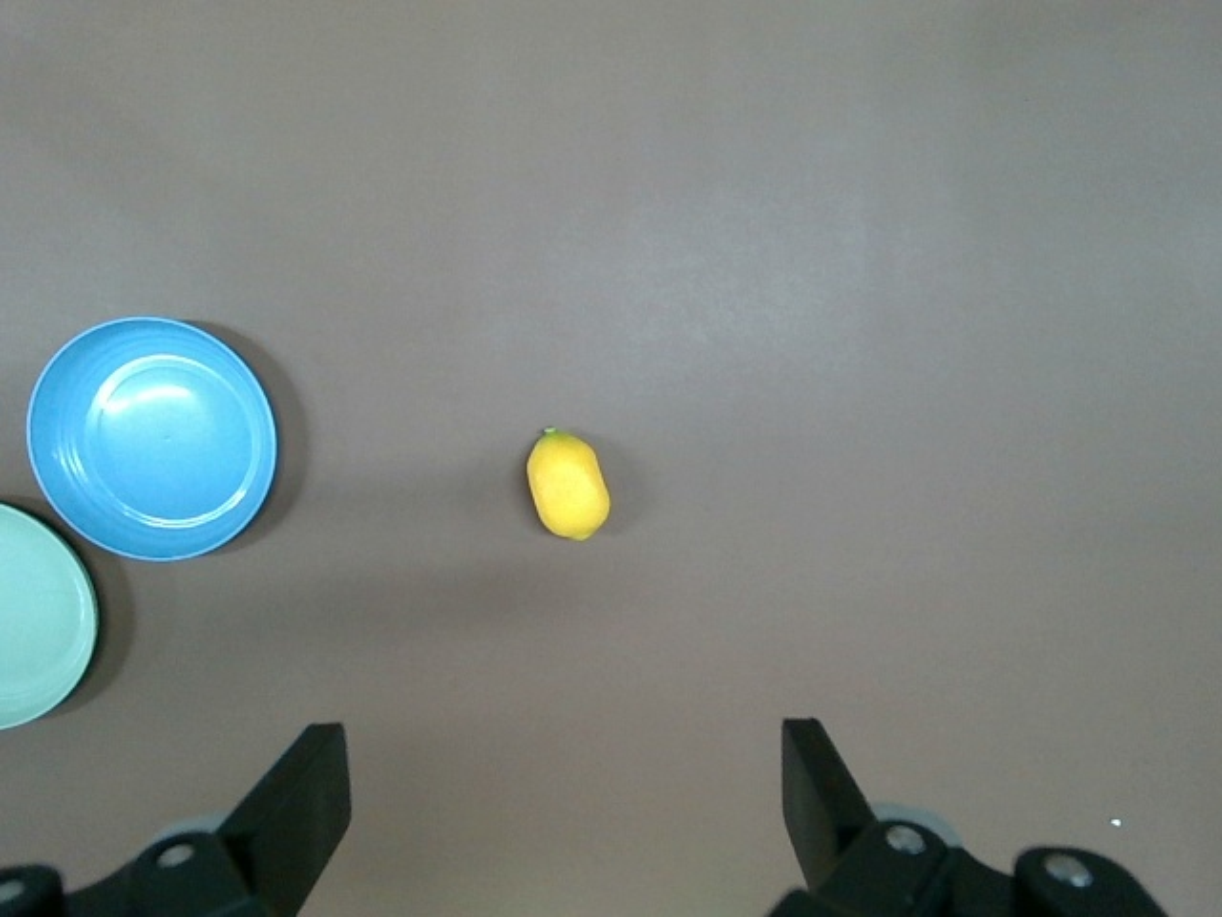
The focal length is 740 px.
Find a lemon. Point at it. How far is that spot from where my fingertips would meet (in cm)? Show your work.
Where the fingertips would meet: at (566, 730), depth ≈ 16.4 cm
Lemon: at (568, 484), depth ≈ 57.1 cm
Forward = object depth - fingertip depth = 57.1 - 16.4 = 40.7 cm
Right of the fingertips ≈ -2.6 cm
Down from the fingertips ≈ -4.2 cm
Straight-line distance = √(forward² + right² + down²) = √(40.7² + (-2.6)² + (-4.2)²) = 41.0 cm
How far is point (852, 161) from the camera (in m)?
0.599
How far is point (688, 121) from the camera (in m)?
0.593
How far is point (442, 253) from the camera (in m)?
0.602
